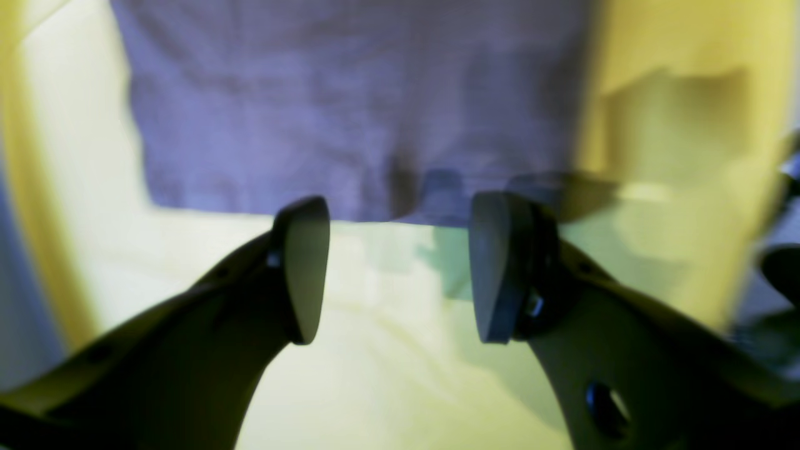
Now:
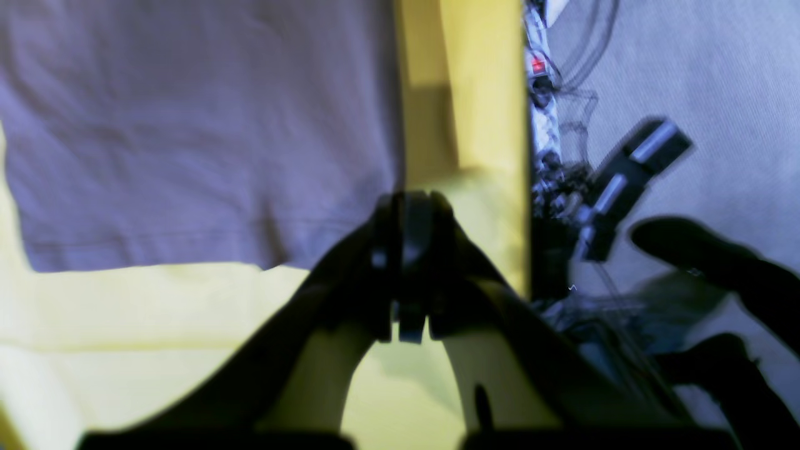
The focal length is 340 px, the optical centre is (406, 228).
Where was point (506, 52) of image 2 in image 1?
[775, 17]
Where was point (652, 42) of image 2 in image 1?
out of view
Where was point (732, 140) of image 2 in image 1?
out of view
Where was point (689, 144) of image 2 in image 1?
out of view
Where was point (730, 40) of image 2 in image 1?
out of view
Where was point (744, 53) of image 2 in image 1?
out of view
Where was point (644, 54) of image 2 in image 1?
out of view
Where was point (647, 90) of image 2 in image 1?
out of view
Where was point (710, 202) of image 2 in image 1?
out of view
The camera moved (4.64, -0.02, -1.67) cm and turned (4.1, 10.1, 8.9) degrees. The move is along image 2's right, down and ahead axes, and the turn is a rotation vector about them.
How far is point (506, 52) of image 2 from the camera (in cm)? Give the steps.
Same point in image 1: (775, 17)
Lens distortion: too large to triangulate
Depth by eye ≈ 15.4 cm
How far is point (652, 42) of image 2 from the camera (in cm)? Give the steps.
Same point in image 1: out of view, so can't triangulate
Depth by eye ≈ 78.7 cm
